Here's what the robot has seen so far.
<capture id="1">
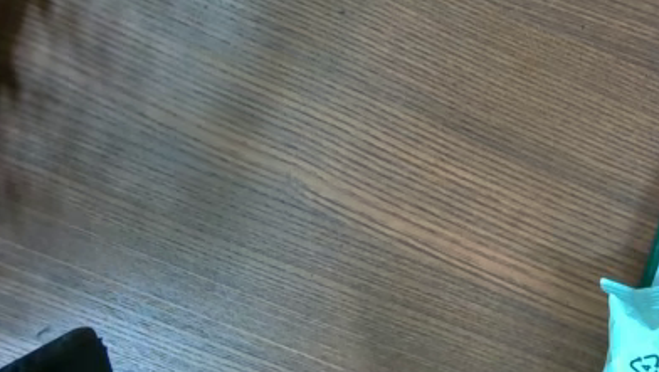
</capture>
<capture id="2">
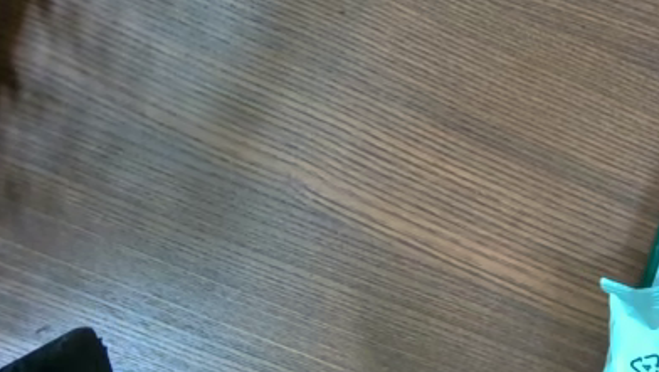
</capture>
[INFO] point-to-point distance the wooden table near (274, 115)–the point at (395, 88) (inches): 1.9
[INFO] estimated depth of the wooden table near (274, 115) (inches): 8.6
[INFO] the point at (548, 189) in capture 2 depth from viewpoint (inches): 8.0
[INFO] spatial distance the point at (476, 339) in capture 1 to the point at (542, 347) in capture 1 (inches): 1.0
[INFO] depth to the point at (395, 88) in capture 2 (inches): 8.3
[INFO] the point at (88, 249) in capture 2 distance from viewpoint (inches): 9.2
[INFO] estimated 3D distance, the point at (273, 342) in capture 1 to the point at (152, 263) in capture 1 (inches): 2.3
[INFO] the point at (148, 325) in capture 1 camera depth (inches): 9.2
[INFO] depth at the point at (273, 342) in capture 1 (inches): 8.9
